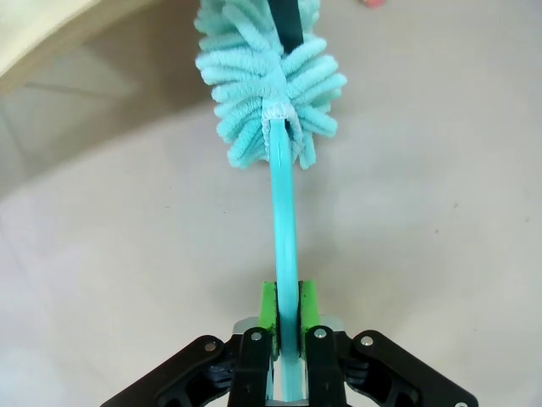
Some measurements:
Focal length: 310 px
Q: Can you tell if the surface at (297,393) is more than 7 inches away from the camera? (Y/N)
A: N.
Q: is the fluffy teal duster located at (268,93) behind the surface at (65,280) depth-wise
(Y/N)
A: N.
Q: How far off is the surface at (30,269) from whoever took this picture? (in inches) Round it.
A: Roughly 11 inches.
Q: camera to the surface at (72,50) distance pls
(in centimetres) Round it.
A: Roughly 25 centimetres.
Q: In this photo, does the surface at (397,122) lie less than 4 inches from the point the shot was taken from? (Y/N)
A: N.
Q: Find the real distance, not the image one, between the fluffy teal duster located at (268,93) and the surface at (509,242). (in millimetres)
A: Roughly 235 millimetres.
